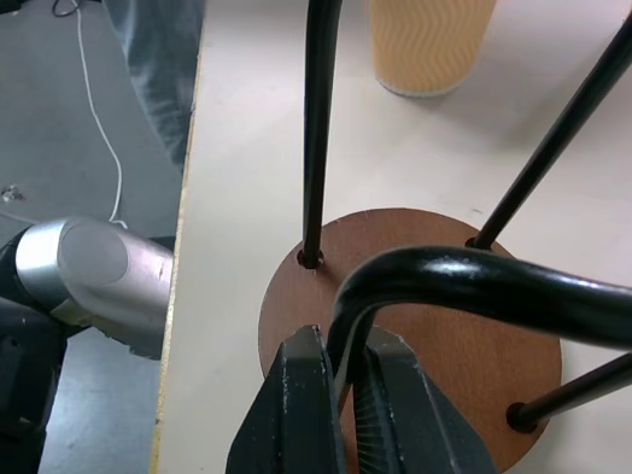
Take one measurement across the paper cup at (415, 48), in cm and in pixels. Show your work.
Real span ≈ 5.2 cm
Edge pixels: (372, 48), (479, 48)
Span in the image = 479 − 372 = 107 px
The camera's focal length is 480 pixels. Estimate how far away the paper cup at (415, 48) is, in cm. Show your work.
Depth = focal length × real span / span in the image = 480 × 5.2 / 107 = 23.3 cm
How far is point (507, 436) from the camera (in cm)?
14.1
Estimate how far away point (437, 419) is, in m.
0.068
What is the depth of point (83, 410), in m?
0.953
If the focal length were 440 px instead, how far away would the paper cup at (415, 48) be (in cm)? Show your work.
Depth = focal length × real span / span in the image = 440 × 5.2 / 107 = 21.4 cm
